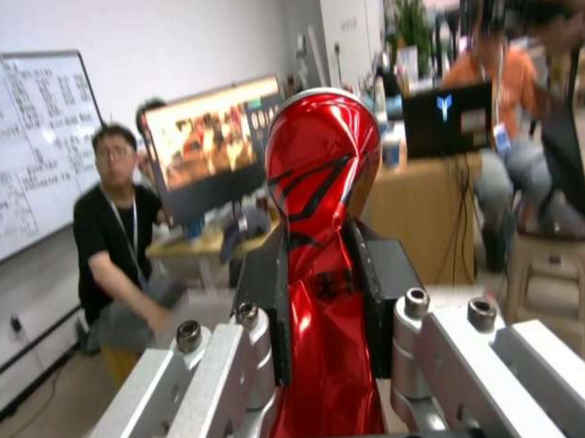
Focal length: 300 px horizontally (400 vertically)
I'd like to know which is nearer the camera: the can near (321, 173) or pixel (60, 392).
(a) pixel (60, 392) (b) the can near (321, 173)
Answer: (b) the can near (321, 173)
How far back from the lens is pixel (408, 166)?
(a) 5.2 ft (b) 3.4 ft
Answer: (a) 5.2 ft
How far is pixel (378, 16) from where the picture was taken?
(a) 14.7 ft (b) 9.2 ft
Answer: (a) 14.7 ft
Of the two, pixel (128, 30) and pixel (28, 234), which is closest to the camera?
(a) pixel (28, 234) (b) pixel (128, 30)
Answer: (a) pixel (28, 234)
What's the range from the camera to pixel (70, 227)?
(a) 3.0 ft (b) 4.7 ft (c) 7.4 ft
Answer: (c) 7.4 ft
